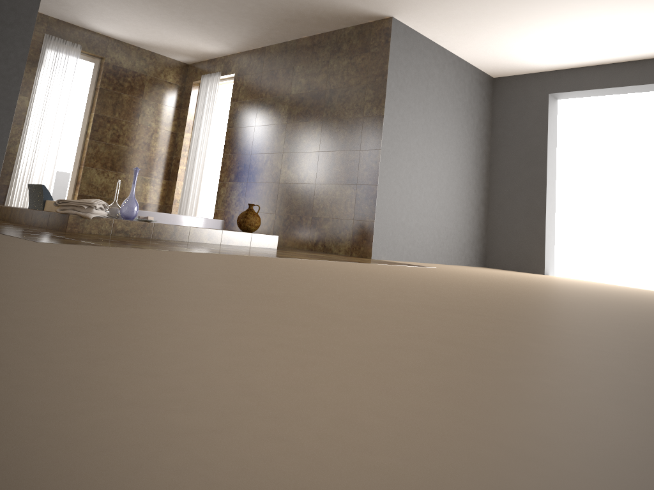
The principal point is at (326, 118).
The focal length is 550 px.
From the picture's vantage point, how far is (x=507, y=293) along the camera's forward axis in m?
2.47

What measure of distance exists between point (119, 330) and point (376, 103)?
5008mm

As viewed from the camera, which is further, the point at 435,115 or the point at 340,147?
the point at 435,115

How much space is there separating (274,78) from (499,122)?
2.99 meters

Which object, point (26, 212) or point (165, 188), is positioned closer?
point (26, 212)

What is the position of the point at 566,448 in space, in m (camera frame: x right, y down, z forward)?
(0.21, 0.30, 0.49)

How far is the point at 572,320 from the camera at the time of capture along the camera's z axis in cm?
161

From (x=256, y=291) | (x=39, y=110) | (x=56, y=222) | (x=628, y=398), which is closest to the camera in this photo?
(x=628, y=398)

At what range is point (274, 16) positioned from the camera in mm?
6170

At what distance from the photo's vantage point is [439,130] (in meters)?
6.37

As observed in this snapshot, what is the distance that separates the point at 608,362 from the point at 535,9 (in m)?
4.81

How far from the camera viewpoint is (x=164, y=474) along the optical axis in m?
0.36

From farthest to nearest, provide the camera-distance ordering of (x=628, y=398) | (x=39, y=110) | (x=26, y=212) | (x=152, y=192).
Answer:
(x=152, y=192)
(x=39, y=110)
(x=26, y=212)
(x=628, y=398)

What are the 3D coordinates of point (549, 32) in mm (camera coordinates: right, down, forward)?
(2335, -903, 5791)

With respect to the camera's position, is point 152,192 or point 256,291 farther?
point 152,192

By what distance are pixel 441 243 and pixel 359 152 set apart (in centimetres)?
152

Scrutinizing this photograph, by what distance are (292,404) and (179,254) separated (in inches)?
92.5

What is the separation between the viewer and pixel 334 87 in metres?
6.17

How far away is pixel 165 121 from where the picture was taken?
26.5 feet

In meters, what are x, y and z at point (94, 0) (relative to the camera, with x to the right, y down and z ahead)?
(-2.65, -1.34, 6.28)

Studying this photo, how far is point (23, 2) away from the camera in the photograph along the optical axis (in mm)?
3157

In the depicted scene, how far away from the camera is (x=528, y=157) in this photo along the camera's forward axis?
22.6ft

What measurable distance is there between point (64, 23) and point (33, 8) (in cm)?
428
